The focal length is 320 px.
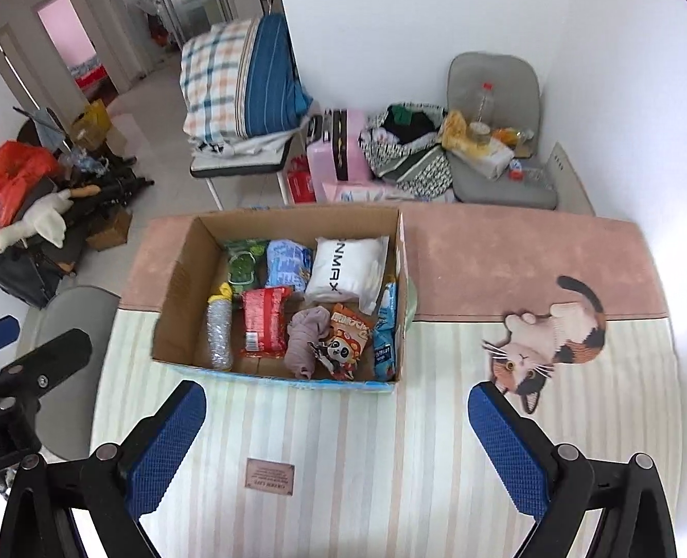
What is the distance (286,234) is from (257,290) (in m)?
0.110

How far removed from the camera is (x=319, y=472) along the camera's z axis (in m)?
0.381

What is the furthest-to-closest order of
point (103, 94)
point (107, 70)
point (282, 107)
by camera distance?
1. point (103, 94)
2. point (107, 70)
3. point (282, 107)

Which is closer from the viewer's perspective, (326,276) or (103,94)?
(326,276)

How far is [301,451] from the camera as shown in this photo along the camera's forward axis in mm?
398

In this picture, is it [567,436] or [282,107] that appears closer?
[567,436]

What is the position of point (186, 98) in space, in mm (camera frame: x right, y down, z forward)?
(-648, -763, 1050)

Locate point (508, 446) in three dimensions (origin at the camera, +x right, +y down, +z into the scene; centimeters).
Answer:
(5.0, 5.0, 7.6)

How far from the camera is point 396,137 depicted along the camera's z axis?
1.106 m

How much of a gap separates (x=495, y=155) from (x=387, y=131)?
0.414 metres

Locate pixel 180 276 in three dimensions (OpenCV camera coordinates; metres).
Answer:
(-0.250, -0.006, 0.444)

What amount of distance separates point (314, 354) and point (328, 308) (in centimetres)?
8.4

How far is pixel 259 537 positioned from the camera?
33.4 cm

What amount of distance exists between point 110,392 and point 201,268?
308mm

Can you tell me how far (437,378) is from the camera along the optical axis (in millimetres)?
431

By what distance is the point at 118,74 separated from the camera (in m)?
2.785

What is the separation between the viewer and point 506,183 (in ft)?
3.163

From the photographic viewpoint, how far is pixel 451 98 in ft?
3.299

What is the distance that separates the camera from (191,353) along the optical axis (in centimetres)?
46.1

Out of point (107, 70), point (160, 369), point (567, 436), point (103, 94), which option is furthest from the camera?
point (103, 94)

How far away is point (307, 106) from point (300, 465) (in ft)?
3.787

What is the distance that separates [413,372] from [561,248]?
386mm
